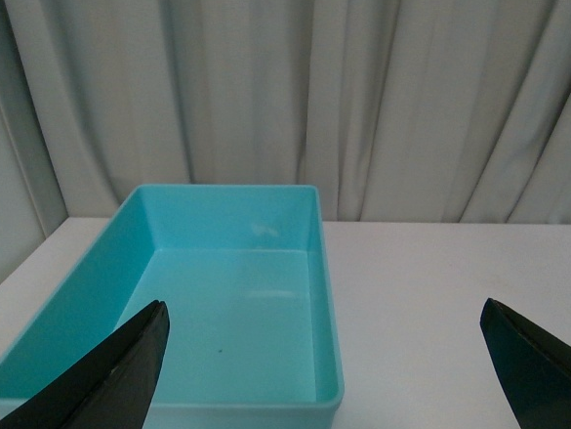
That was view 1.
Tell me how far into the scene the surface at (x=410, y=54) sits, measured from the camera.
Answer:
0.442 m
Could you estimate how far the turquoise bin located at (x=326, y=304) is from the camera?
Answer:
0.328 m
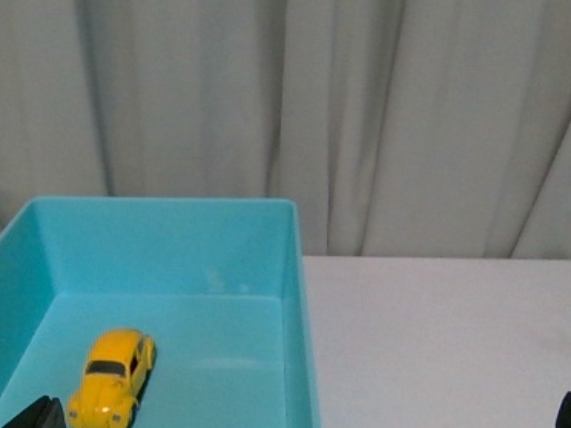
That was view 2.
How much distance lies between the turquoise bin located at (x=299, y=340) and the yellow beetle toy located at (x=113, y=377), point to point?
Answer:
0.137 m
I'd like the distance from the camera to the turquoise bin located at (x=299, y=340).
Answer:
0.368 m
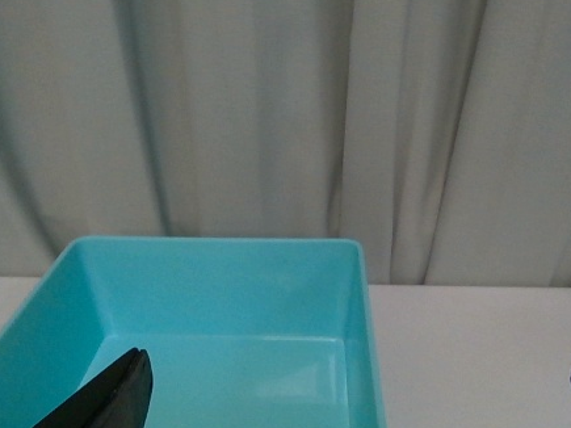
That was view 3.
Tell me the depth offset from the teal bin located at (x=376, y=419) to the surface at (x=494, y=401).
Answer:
0.139 m
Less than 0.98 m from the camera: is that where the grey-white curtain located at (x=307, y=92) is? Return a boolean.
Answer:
true
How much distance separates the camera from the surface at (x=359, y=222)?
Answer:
0.497 m
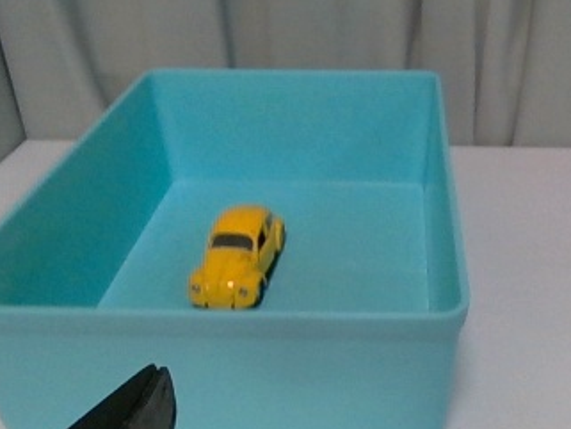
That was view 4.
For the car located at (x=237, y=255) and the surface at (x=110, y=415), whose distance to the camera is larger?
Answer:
the car located at (x=237, y=255)
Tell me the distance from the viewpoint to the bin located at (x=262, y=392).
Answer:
0.346 m
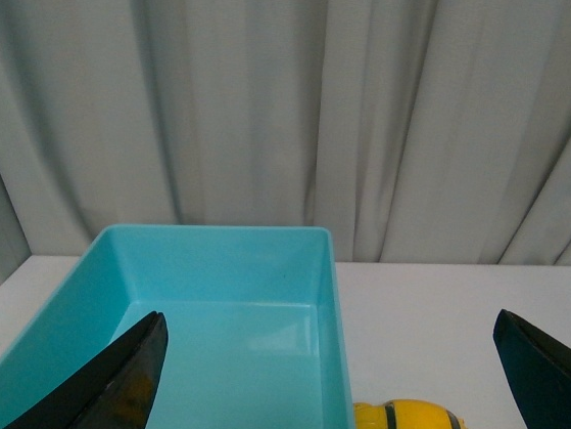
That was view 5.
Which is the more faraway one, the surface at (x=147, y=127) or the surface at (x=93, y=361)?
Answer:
the surface at (x=147, y=127)
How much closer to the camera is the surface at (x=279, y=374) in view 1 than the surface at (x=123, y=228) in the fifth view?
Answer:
0.058 m
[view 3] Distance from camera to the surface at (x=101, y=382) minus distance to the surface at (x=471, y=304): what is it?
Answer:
-0.431 m
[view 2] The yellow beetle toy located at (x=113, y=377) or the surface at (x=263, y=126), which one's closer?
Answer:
the yellow beetle toy located at (x=113, y=377)
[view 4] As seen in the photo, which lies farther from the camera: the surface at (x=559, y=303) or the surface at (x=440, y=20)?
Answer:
the surface at (x=440, y=20)
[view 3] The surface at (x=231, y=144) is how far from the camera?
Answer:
0.459 m
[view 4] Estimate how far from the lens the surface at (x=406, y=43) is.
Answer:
0.616 m
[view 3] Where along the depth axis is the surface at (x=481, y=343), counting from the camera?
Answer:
0.466 m
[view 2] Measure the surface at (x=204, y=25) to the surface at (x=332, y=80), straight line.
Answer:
0.123 m
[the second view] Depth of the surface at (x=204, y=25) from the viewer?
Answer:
0.541 m
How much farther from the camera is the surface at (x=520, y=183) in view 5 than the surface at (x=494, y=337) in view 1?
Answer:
0.390 m
